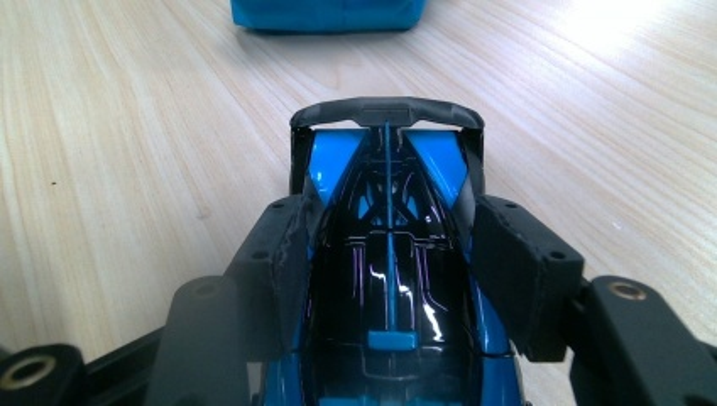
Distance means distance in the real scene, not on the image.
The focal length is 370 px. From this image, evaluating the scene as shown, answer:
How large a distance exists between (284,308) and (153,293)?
85mm

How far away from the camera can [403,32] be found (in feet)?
0.737

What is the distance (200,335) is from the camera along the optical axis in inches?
2.08

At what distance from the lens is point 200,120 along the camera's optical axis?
18.4 centimetres

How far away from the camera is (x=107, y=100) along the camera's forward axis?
19.6 cm

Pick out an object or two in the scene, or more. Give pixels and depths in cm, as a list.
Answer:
- toy car (389, 252): 8.6 cm

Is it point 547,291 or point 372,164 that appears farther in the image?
point 372,164

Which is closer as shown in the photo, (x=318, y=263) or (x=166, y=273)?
(x=318, y=263)

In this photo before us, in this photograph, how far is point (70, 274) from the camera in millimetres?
135

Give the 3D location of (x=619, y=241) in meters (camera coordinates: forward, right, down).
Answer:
(0.136, 0.098, 0.014)

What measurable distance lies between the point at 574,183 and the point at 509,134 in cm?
3.6

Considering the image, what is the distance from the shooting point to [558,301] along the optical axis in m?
0.066

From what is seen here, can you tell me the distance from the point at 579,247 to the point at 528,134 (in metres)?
0.060

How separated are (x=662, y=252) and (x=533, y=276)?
0.103 m

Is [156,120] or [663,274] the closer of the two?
[663,274]

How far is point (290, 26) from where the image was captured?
21.7 cm

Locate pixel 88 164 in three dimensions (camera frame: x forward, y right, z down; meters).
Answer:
(0.168, -0.124, -0.017)

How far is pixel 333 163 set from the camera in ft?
0.372
